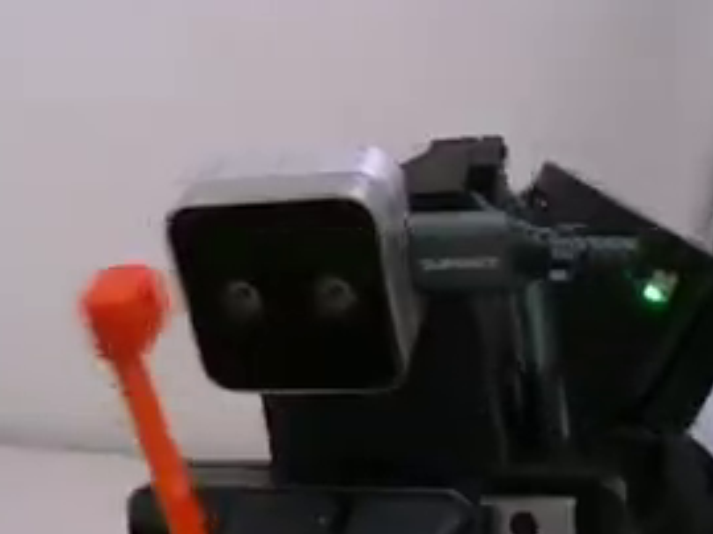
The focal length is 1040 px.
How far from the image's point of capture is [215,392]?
981mm

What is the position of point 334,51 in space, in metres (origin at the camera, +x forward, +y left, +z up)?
(0.879, 0.019, 0.180)

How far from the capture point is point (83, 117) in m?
0.896

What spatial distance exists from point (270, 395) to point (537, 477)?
60mm

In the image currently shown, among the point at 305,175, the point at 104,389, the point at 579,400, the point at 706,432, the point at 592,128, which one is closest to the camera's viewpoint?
the point at 305,175

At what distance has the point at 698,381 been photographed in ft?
0.953

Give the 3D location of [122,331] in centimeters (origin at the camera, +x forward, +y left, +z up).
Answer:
(12.2, 2.7, -0.8)

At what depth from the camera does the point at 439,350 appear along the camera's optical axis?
20.9cm

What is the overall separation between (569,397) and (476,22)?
65.6 centimetres

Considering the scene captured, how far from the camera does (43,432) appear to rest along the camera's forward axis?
0.994 meters

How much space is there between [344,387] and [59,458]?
83.3 centimetres

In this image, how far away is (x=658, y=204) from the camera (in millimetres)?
922

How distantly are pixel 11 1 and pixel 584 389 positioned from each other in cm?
73.2

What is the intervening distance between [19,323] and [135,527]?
31.13 inches

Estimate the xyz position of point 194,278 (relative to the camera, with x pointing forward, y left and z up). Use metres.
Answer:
(0.200, 0.031, -0.002)

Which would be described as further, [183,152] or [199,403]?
[199,403]

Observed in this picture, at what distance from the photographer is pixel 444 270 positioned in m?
0.196

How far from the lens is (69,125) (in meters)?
0.898

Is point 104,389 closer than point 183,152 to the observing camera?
No

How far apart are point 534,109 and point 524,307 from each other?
67.7 centimetres

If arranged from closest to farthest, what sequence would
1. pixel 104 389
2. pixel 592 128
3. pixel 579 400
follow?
pixel 579 400 → pixel 592 128 → pixel 104 389

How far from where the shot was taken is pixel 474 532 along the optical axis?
18.9cm

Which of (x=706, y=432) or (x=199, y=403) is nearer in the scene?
(x=706, y=432)
